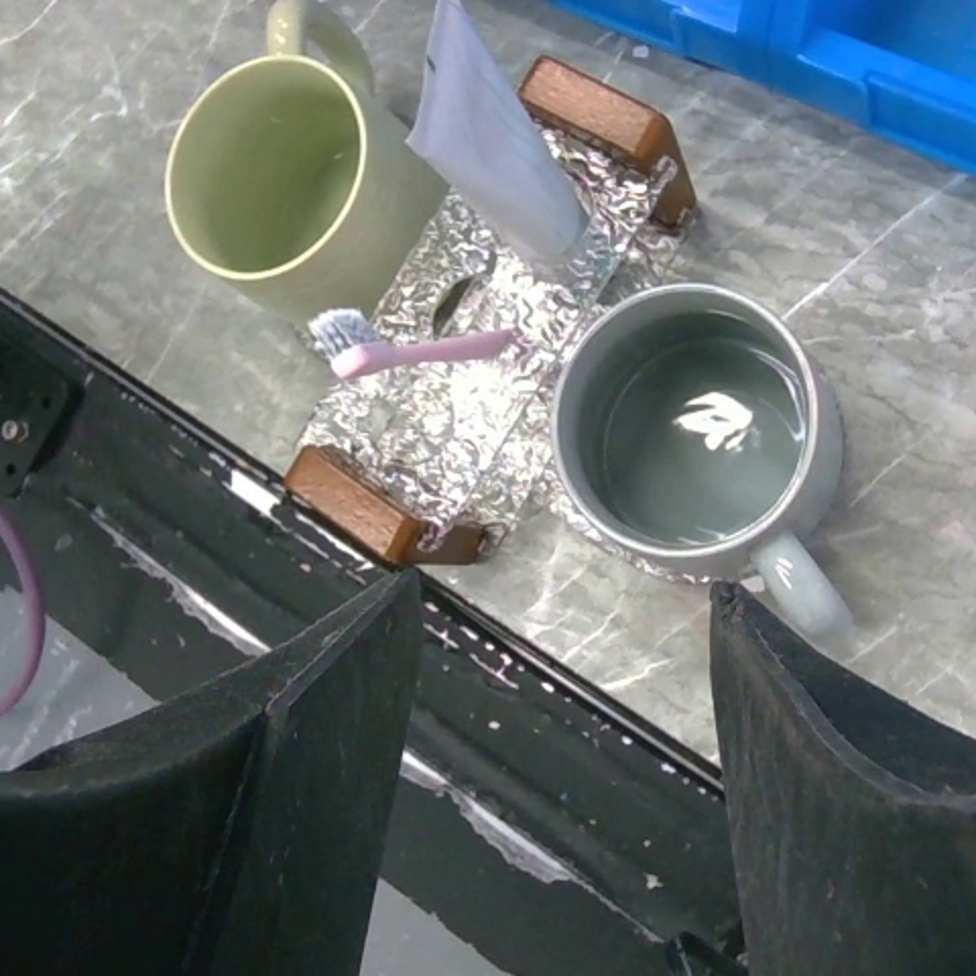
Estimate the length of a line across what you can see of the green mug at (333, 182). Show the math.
Real span ~ 10.3 cm
Edges: (202, 95), (417, 238)
Span in pixels = sqrt((417 - 202)**2 + (238 - 95)**2) = 258 px
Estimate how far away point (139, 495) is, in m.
0.447
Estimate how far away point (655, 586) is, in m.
0.376
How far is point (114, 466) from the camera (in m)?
0.452
